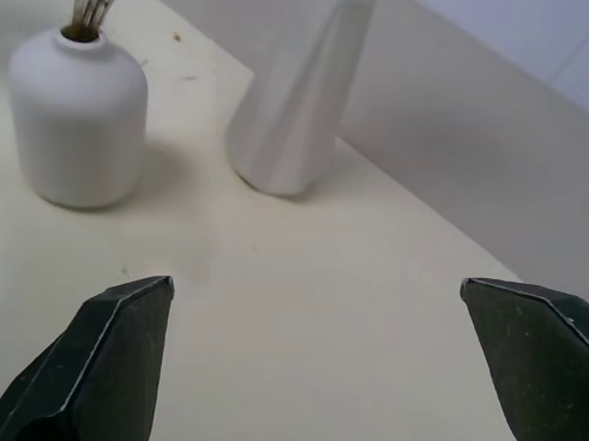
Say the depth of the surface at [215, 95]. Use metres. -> That's 0.420 m.
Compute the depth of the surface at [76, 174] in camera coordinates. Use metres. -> It's about 0.264 m away.
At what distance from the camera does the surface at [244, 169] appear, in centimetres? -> That's 34.1 cm.
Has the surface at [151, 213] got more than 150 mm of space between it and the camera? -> Yes
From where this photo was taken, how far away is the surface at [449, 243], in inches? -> Somewhere near 15.4 in.
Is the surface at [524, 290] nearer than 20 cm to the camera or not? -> Yes
